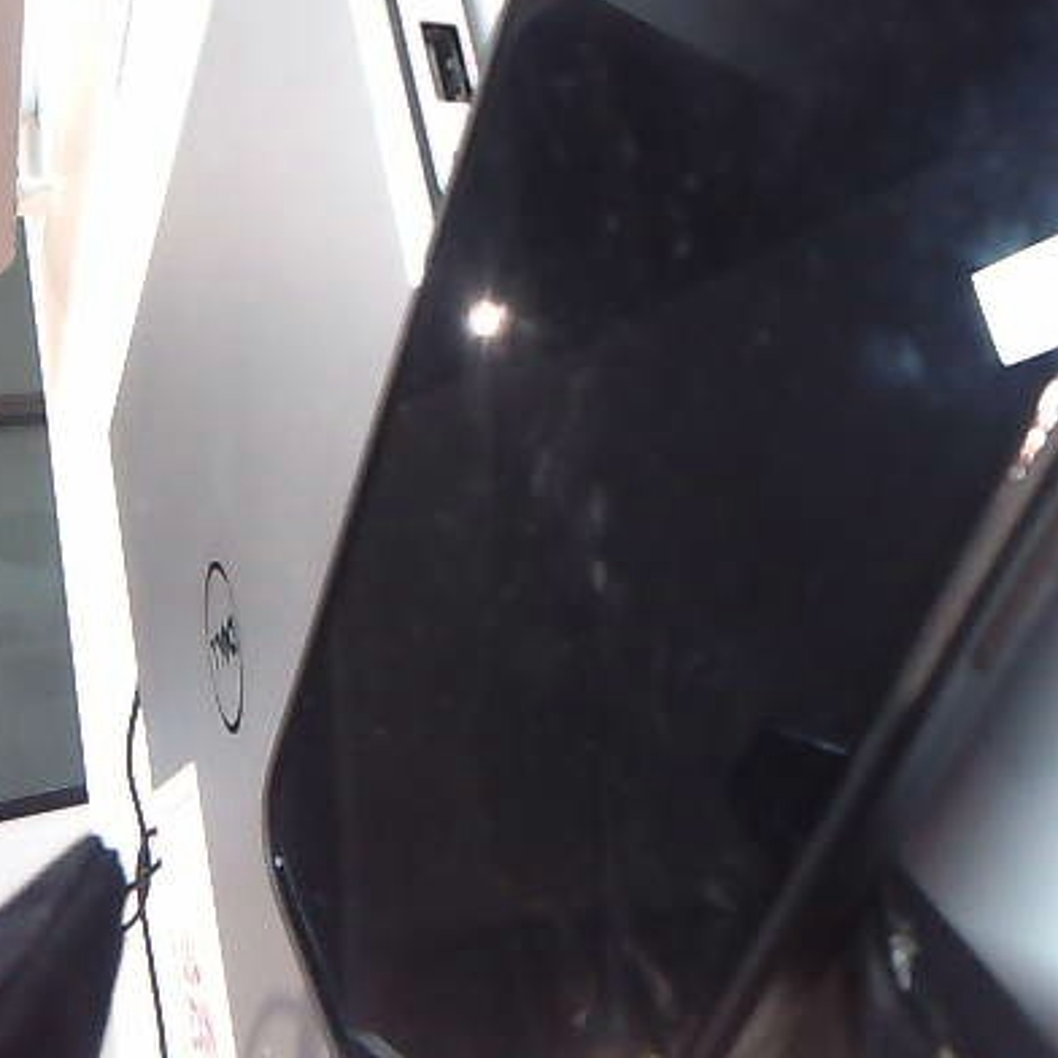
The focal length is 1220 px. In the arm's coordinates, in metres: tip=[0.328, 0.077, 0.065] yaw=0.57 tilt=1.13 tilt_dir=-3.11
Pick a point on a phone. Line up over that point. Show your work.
Phone: pixel (889, 58)
Spot straight below the gripper: (682, 841)
Error right in the image: about 0.018 m
Error up in the image: about 0.063 m
Image right, in the arm's axes = (cos(yaw), sin(yaw)) = (cos(0.57), sin(0.57)) = (0.842, 0.540)
Image up, in the arm's axes = (-sin(yaw), cos(yaw)) = (-0.540, 0.842)
Move = error right * image right + error up * image up = 0.018 * (0.842, 0.540) + 0.063 * (-0.540, 0.842) = (-0.019, 0.063) m
Goal = tip + move = (0.328, 0.077) + (-0.019, 0.063) = (0.309, 0.140) m
Length of the move = sqrt((-0.019)^2 + 0.063^2) = 0.066 m
Lined up to begin with (within 0.02 m)? 0.066 >= 0.02, so no
